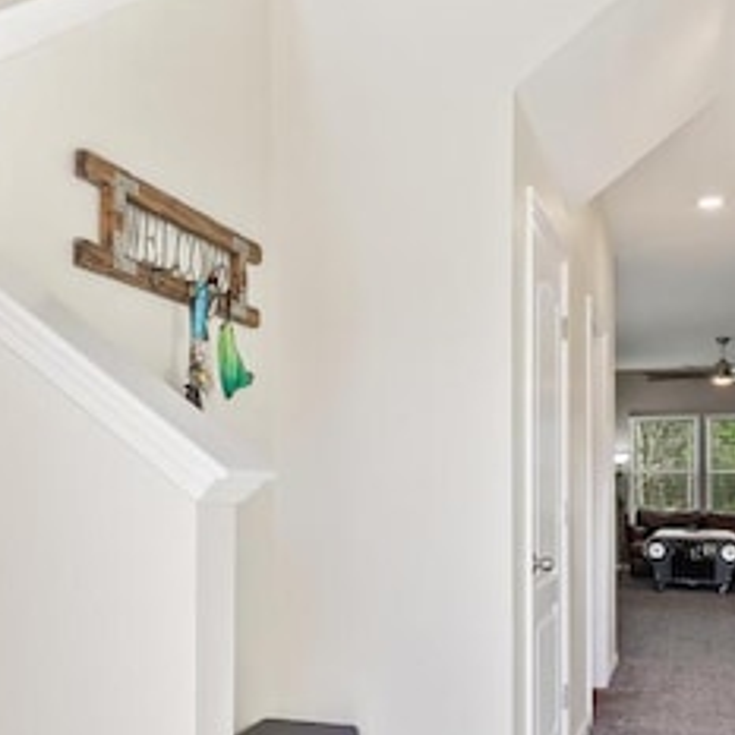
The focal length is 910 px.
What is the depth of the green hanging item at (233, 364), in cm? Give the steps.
Opposite edges: (219, 326), (245, 389)
True size ≈ 17.5 cm
Size in the image = √((245 - 219)² + (389 - 326)²) = 68 px
Depth = focal length × true size / size in the image = 910 × 17.5 / 68 = 234.2 cm
